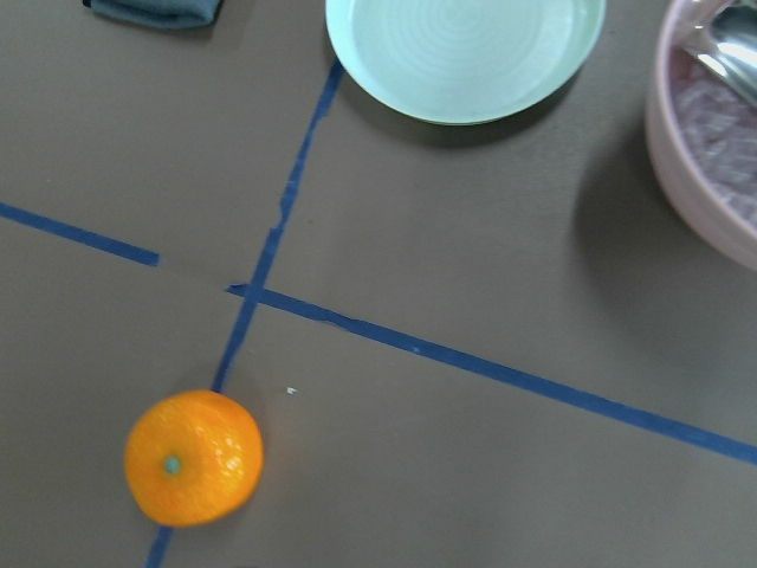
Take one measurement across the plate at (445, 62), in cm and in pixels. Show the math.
Actual span ≈ 15.9 cm
Edge pixels: (342, 62), (582, 62)
Span in pixels = 582 − 342 = 240 px
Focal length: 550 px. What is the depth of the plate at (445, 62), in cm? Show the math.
Distance = focal length × actual span ÷ span in pixels = 550 × 15.9 ÷ 240 = 36.4 cm
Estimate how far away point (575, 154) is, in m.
0.357
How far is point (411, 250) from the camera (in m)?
0.356
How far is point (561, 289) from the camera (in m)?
0.341
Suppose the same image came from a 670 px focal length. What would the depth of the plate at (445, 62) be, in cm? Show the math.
Distance = focal length × actual span ÷ span in pixels = 670 × 15.9 ÷ 240 = 44.4 cm
